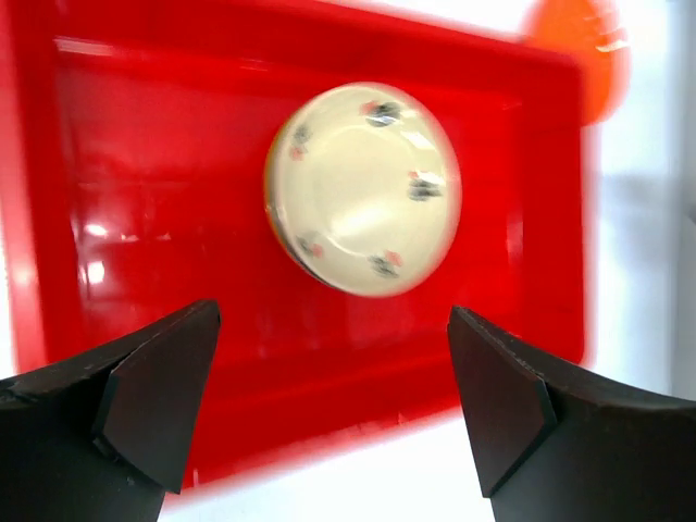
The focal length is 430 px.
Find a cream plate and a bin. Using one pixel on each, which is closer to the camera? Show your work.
Cream plate: pixel (364, 185), depth ≈ 33.0 cm
Bin: pixel (164, 163), depth ≈ 29.2 cm
Compare the depths: 29.2 < 33.0
Closer to the camera: bin
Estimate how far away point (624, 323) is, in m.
0.560
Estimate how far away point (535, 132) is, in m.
0.417
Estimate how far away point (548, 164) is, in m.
0.411
